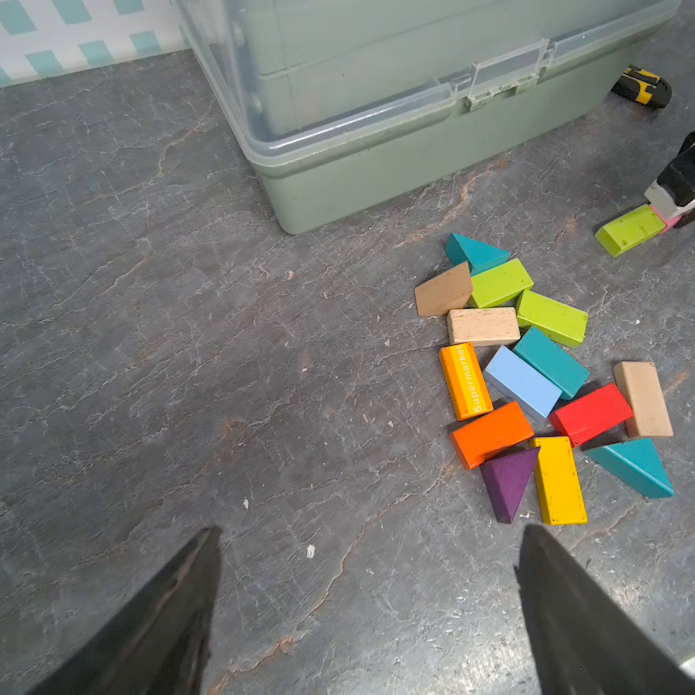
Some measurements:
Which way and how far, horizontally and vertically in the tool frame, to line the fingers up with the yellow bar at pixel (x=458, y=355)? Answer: Right 3.0 inches, down 3.0 inches
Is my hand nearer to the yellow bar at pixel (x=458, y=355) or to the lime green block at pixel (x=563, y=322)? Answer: The yellow bar
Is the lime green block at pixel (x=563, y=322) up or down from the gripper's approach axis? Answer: Down
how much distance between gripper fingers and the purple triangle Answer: About 8.6 inches
